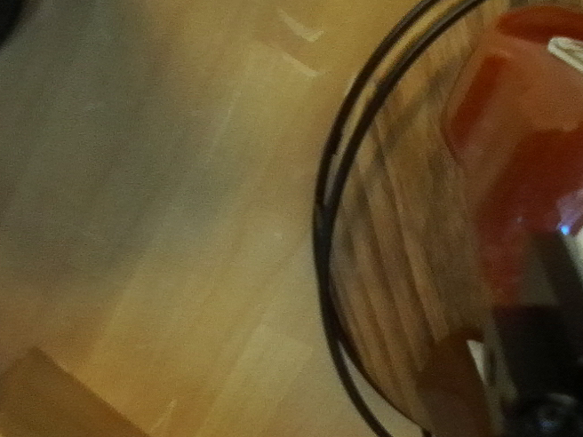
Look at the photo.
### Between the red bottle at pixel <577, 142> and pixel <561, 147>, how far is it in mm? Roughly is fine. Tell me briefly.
roughly 4 millimeters

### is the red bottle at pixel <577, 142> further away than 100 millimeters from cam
yes

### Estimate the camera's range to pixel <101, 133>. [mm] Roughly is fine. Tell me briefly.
It's 375 millimeters away.

